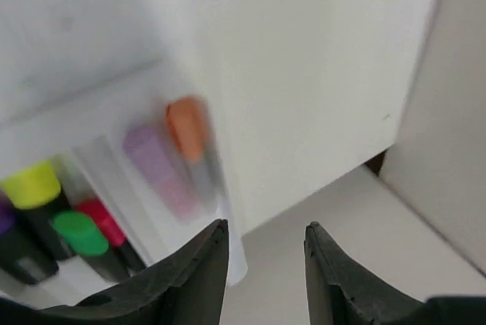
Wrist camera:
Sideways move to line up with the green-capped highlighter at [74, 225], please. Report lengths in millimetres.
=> I'd say 120 mm left.
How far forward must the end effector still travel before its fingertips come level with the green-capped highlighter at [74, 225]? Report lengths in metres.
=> Around 0.050 m forward.
